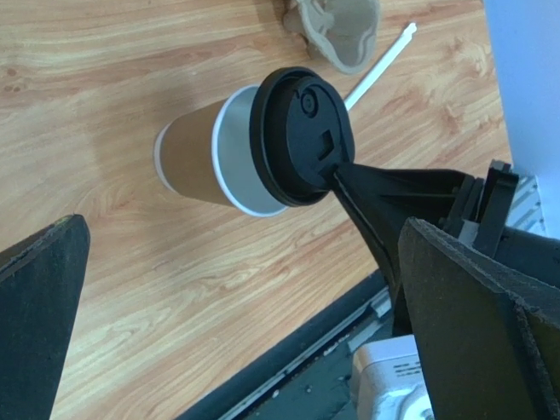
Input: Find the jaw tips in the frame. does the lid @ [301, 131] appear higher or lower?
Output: Higher.
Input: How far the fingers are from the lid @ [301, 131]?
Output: 7.6in.
